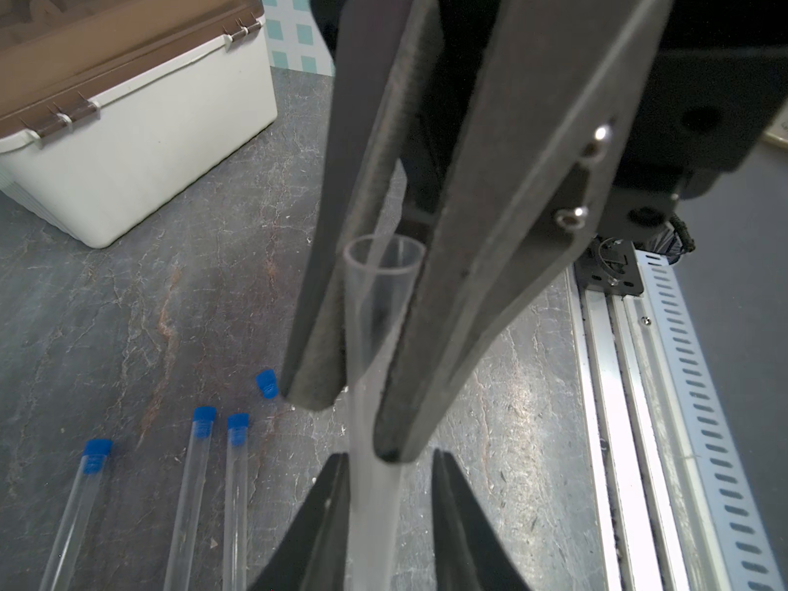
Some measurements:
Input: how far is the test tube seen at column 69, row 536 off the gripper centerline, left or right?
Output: Left 22.5 cm
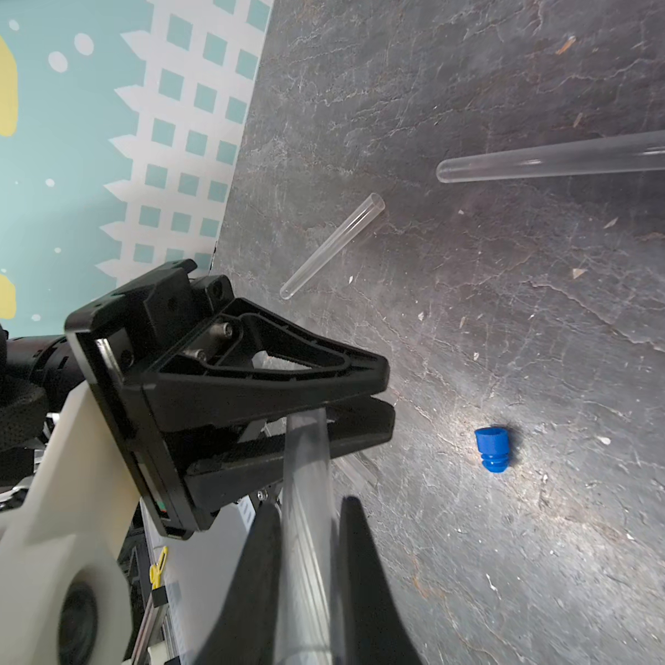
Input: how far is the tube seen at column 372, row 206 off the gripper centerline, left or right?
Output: Right 5.6 cm
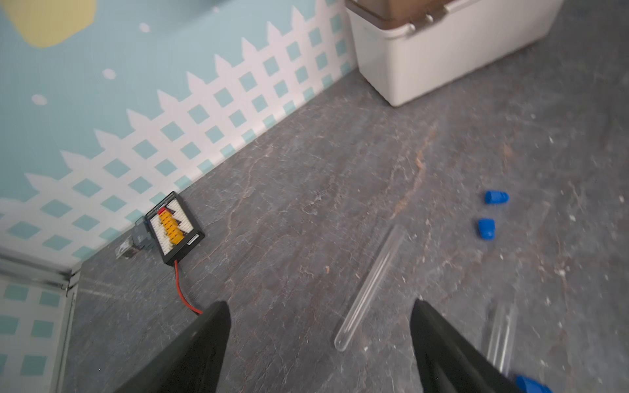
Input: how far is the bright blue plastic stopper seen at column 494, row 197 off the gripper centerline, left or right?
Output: Right 21.2 cm
